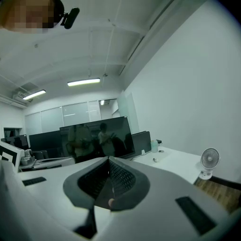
### In this image, is pixel (120,99) over 2m away from the camera?
(1) No (2) Yes
(2) Yes

### Identify the one closer to the camera: pixel (96,144) or pixel (98,78).
(1) pixel (98,78) (2) pixel (96,144)
(2) pixel (96,144)

### Ranking pixel (77,99) and pixel (139,154) by distance from the camera, which comes out farther?
(1) pixel (139,154) (2) pixel (77,99)
(2) pixel (77,99)

### Depth ordering question: pixel (106,105) in front of pixel (92,112) relative to the camera?
(1) Yes (2) No
(2) No

### Calculate the distance from pixel (106,105) to pixel (77,99).
(1) 2.23m (2) 1.33m
(2) 1.33m

